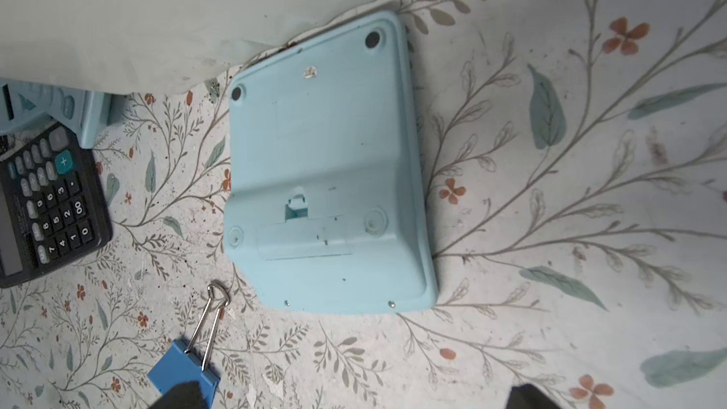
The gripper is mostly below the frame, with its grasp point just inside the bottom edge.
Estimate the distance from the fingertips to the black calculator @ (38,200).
roughly 39.2 cm

